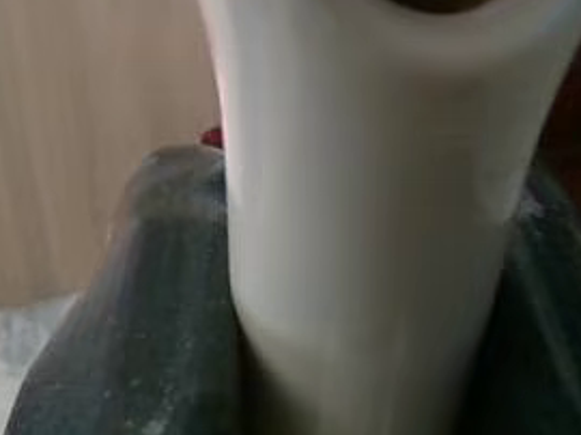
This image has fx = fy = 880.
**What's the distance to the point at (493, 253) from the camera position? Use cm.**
6.3 cm

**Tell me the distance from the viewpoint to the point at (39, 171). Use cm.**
123.4 cm

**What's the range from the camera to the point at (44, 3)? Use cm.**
110.7 cm

